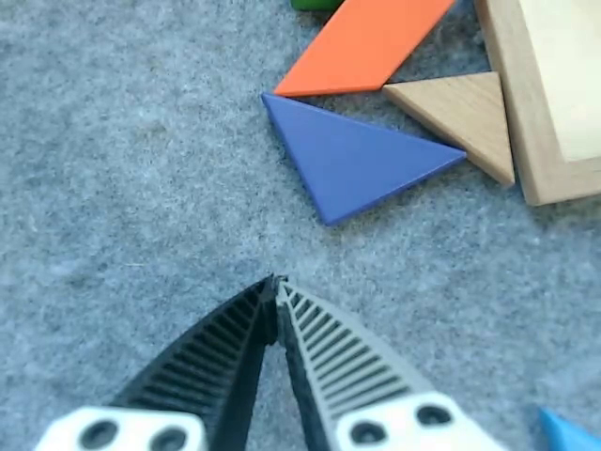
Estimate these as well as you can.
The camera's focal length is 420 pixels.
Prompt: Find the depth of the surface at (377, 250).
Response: 132 millimetres

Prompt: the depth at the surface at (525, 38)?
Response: 125 millimetres

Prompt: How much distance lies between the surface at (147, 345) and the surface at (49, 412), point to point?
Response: 40 millimetres

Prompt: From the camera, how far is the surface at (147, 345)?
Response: 138 millimetres

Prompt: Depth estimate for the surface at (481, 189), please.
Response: 130 millimetres

